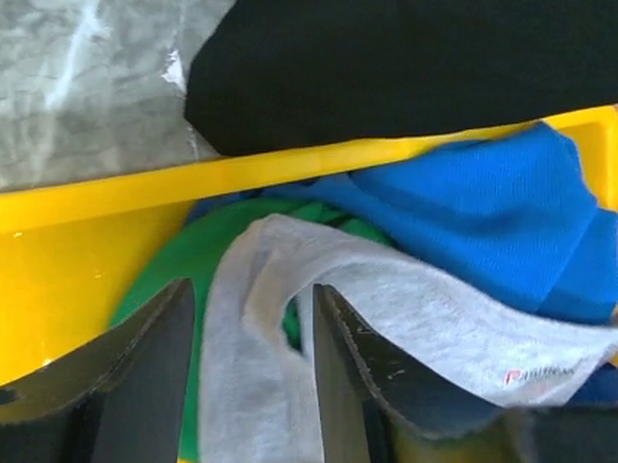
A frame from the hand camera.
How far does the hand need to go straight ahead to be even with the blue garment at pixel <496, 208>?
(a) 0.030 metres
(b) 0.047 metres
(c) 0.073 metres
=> c
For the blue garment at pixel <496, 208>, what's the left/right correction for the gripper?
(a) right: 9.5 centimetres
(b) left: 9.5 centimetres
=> a
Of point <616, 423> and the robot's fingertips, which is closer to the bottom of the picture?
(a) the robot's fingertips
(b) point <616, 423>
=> b
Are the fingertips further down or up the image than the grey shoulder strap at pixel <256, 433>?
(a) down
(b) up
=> b
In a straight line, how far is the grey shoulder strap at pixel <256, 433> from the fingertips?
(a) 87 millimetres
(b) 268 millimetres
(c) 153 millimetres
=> a
